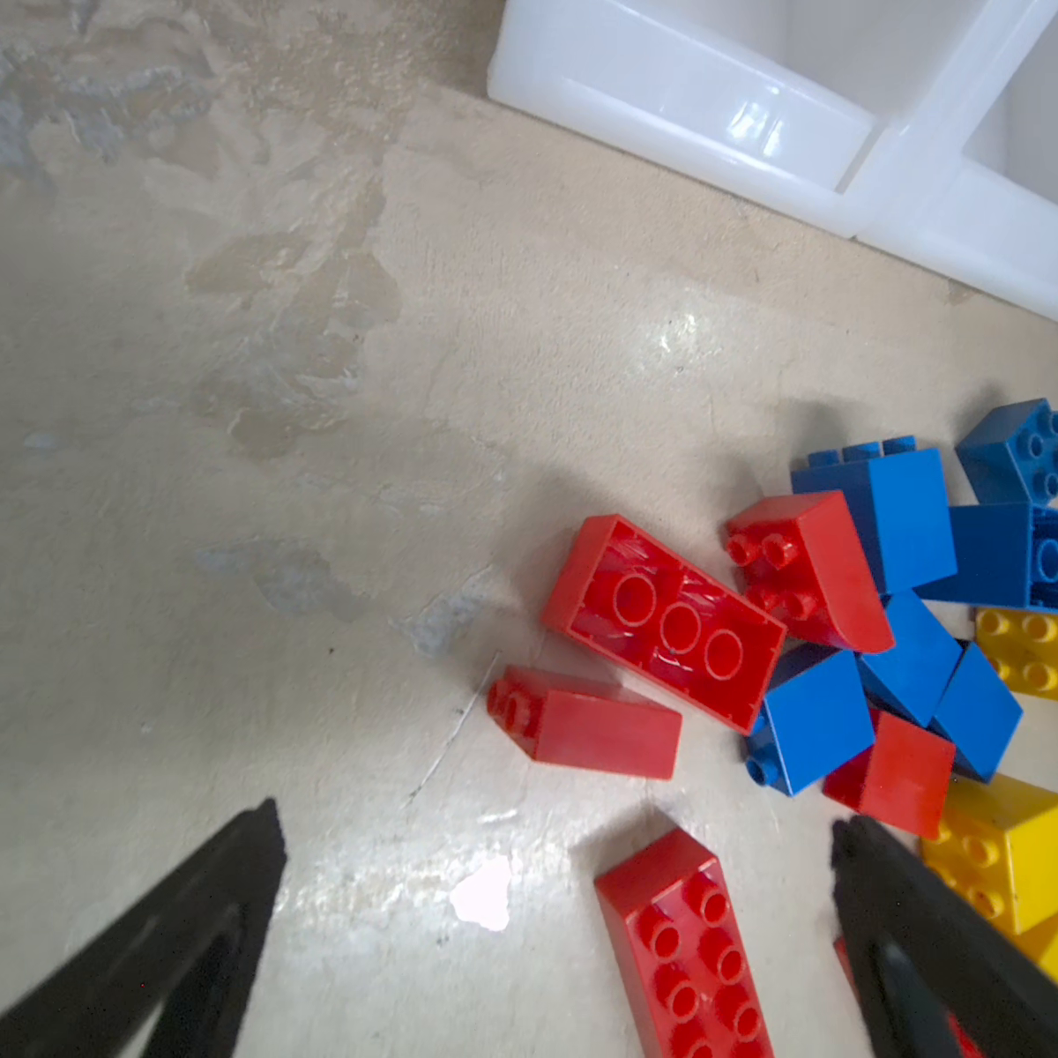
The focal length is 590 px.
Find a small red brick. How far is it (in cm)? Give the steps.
Pixel: (595, 733)
Opposite edges: (486, 706), (679, 741)
Size in pixels = sqrt((679 - 486)**2 + (741 - 706)**2) = 196 px
Physical size ~ 4.9 cm
Distance from the camera = focal length * physical size / size in pixels = 590 * 4.9 / 196 = 14.8 cm
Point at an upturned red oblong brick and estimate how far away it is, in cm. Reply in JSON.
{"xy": [661, 623], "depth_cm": 15.9}
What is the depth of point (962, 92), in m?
0.159
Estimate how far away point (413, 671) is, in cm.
15.5
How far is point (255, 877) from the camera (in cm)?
8.9
